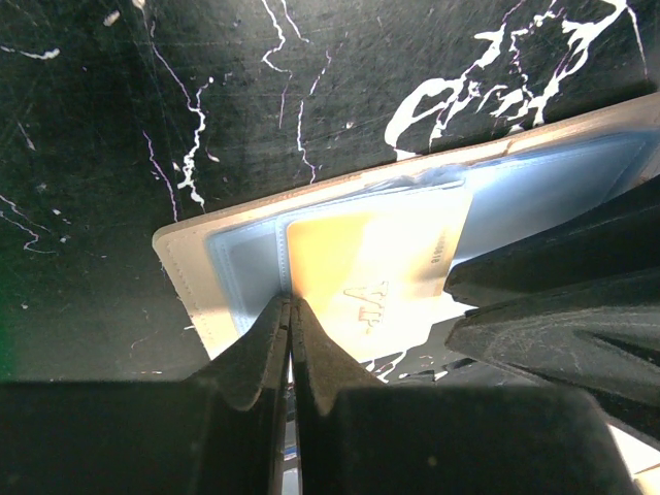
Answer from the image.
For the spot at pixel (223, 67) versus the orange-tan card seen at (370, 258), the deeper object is the orange-tan card seen at (370, 258).
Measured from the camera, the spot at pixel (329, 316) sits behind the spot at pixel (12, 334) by 4.5 centimeters.
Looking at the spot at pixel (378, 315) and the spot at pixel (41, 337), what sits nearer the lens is the spot at pixel (41, 337).
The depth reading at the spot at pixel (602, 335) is 12.6 centimeters.
